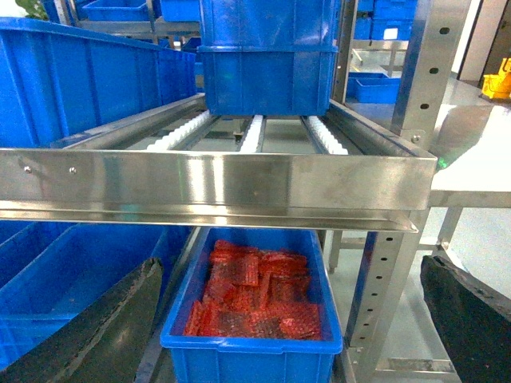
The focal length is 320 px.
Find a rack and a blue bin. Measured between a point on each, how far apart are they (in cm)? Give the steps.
Rack: at (377, 191), depth ≈ 38.4 cm
Blue bin: at (203, 359), depth ≈ 62.9 cm
Difference across the image ≈ 41.1 cm
Depth difference = 62.9 - 38.4 = 24.5 cm
Straight-line distance = √(difference across the image² + depth difference²) = √(41.1² + 24.5²) = 47.8 cm
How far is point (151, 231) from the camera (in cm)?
104.1
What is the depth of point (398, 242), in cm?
61.0
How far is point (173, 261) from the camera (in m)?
1.08
